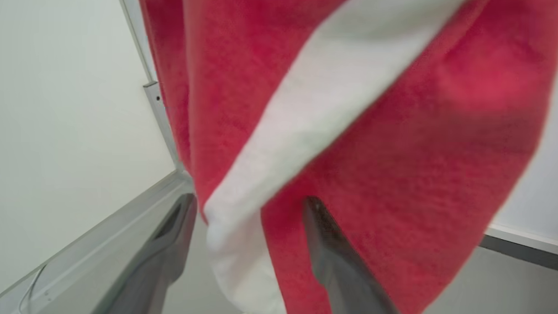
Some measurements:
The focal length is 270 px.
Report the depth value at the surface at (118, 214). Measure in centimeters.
71.2 centimetres
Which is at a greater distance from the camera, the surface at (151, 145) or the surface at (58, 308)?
the surface at (151, 145)
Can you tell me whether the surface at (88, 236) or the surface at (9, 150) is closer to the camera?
the surface at (9, 150)
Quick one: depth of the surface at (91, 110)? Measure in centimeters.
60.7 centimetres
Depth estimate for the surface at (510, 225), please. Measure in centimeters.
56.8 centimetres
